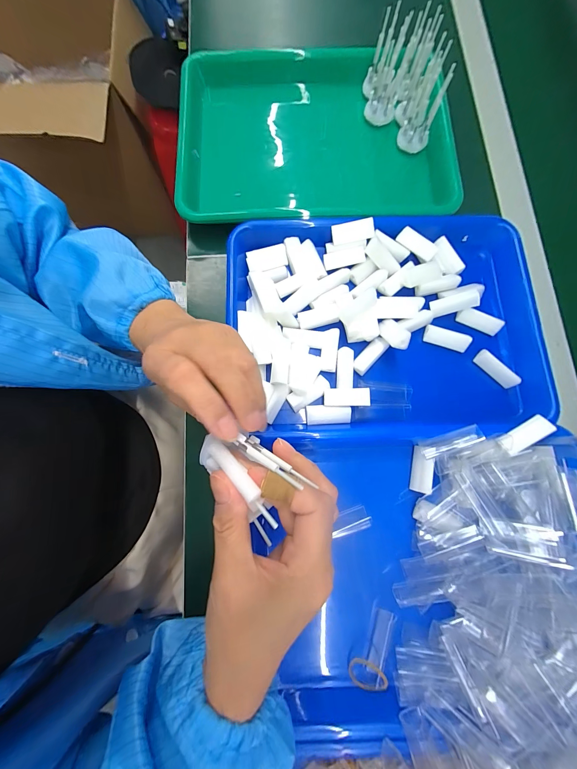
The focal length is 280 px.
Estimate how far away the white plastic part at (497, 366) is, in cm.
29.7
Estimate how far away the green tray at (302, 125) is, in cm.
36.8
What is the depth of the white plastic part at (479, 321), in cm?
30.9
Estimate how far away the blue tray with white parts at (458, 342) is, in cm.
30.5
